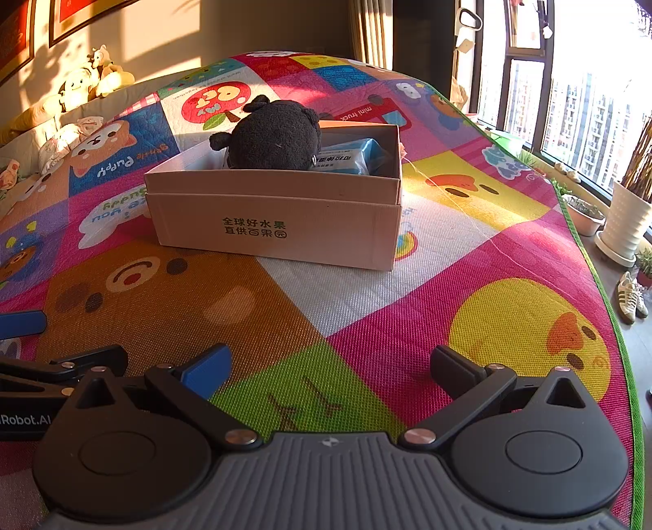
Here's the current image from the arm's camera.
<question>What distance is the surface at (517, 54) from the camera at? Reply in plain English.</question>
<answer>It's roughly 1.956 meters from the lens.</answer>
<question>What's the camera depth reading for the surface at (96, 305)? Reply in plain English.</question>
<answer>0.178 meters.</answer>
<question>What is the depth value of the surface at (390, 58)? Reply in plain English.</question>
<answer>Close to 0.856 meters.</answer>
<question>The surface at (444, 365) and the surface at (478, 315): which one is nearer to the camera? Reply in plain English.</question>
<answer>It's the surface at (444, 365).</answer>
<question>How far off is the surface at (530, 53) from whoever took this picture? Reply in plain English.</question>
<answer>It's roughly 1.783 meters from the lens.</answer>
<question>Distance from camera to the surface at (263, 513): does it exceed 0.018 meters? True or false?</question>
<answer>true</answer>
